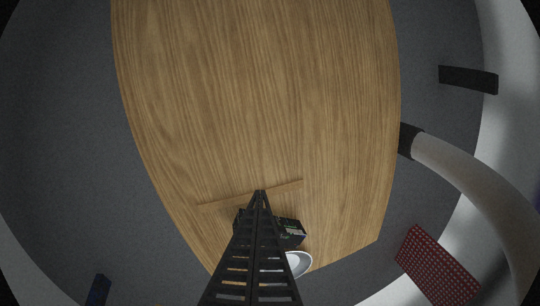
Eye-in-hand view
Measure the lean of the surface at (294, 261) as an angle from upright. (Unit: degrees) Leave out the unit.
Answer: 90
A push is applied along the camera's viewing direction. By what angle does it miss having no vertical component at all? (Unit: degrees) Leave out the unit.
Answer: 65
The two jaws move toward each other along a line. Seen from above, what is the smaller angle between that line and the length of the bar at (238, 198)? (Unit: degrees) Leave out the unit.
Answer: 9
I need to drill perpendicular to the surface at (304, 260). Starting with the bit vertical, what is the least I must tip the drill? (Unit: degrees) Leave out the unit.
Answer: 25
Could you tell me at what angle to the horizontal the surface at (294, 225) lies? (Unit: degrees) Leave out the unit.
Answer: 90
